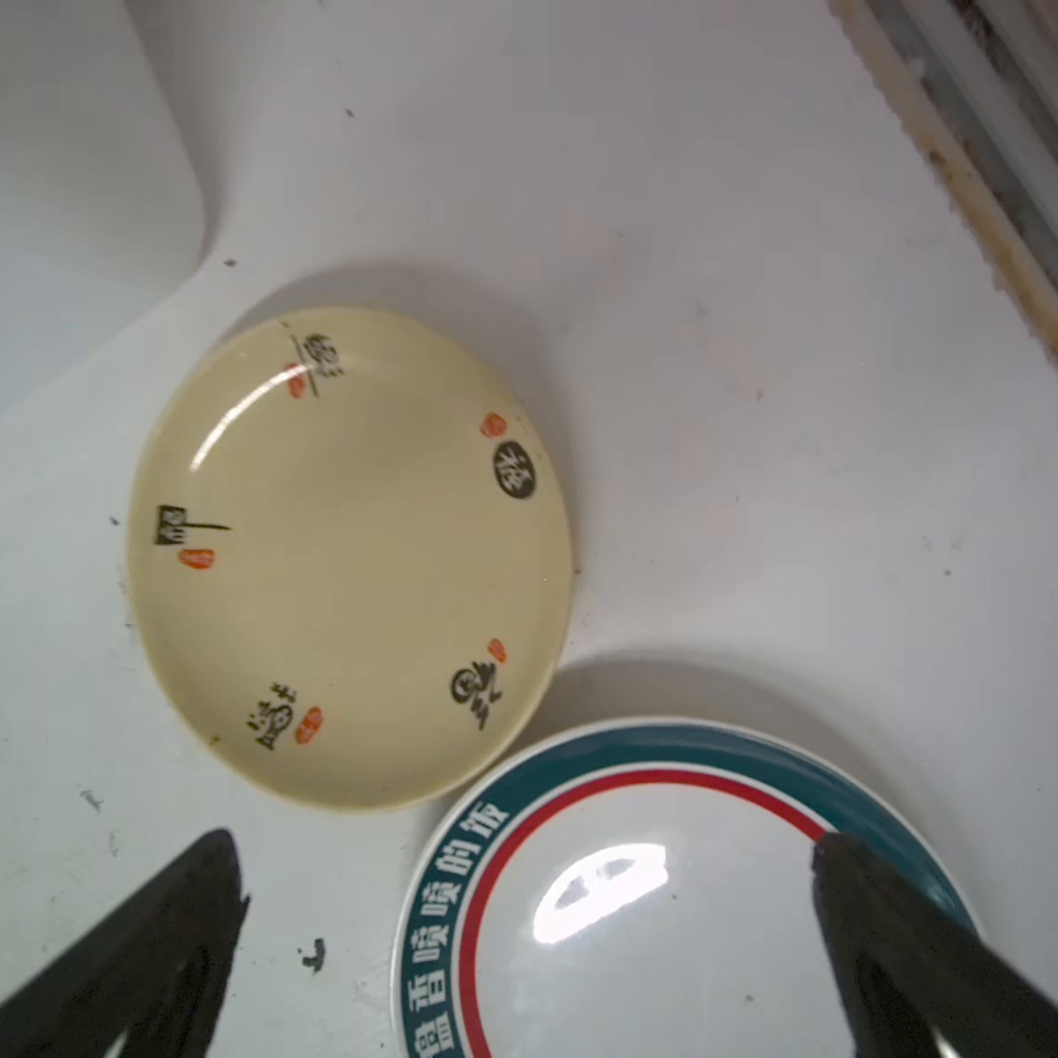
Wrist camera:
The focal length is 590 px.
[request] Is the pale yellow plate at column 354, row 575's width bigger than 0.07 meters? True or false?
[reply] true
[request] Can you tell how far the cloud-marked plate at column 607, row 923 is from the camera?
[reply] 0.20 meters or so.
